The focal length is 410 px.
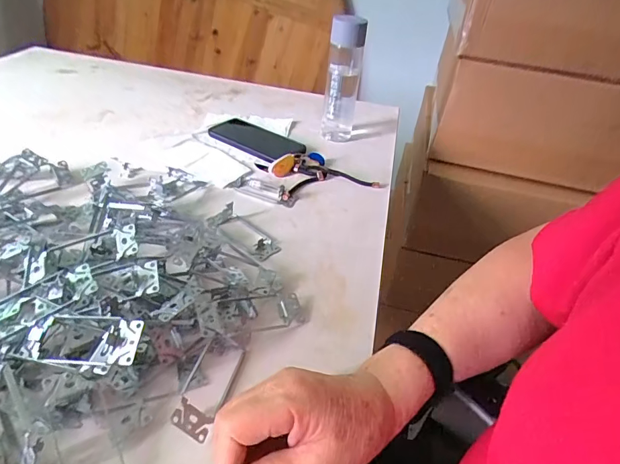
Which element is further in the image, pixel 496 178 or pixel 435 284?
pixel 435 284

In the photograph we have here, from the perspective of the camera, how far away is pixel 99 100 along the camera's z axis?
0.75 metres

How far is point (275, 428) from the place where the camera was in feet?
0.85

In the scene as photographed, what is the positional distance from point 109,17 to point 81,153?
948mm

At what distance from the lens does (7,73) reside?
30.88 inches

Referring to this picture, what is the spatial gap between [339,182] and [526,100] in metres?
0.41

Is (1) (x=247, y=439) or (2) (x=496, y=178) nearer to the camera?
(1) (x=247, y=439)

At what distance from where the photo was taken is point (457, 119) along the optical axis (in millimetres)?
788

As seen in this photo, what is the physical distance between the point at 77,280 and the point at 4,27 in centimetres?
150.7

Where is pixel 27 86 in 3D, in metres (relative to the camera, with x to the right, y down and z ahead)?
(-0.534, -0.276, 0.769)

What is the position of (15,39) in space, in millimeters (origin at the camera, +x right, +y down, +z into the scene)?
(-1016, -662, 1399)

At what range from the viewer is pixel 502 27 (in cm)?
71.2

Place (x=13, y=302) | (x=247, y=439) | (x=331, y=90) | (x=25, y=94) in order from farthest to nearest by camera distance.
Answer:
1. (x=25, y=94)
2. (x=331, y=90)
3. (x=13, y=302)
4. (x=247, y=439)

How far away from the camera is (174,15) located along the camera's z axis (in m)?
1.35

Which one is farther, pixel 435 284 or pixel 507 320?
pixel 435 284

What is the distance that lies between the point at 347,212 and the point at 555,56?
56.6cm

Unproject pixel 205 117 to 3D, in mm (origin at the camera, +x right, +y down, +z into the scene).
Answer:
(-193, -211, 749)

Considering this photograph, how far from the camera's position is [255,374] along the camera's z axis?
360mm

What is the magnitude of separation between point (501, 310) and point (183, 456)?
0.28m

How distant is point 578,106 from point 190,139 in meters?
0.69

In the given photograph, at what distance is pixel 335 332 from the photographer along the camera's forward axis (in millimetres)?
404

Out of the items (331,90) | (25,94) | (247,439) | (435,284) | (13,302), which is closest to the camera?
(247,439)

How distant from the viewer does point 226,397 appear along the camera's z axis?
1.120 feet
